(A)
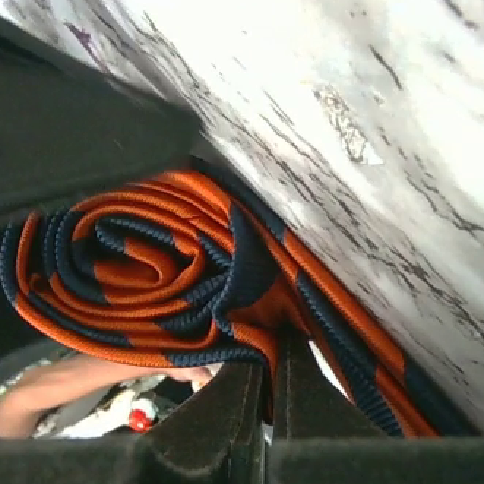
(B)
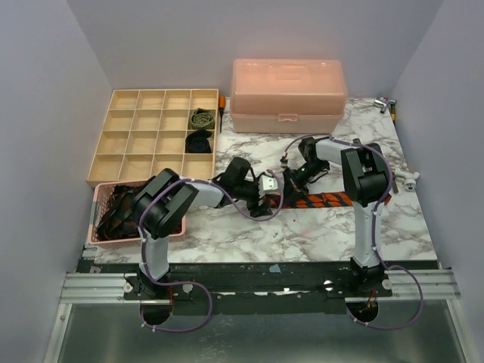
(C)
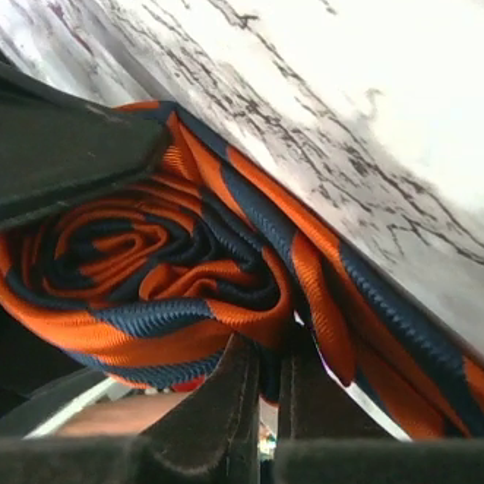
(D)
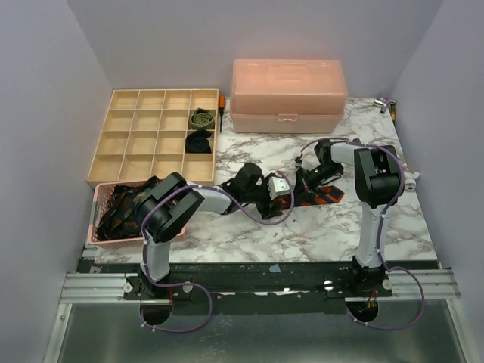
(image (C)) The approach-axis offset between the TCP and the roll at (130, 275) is 0.7 cm.
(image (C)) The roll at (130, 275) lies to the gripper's left.
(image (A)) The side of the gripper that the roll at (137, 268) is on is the left.
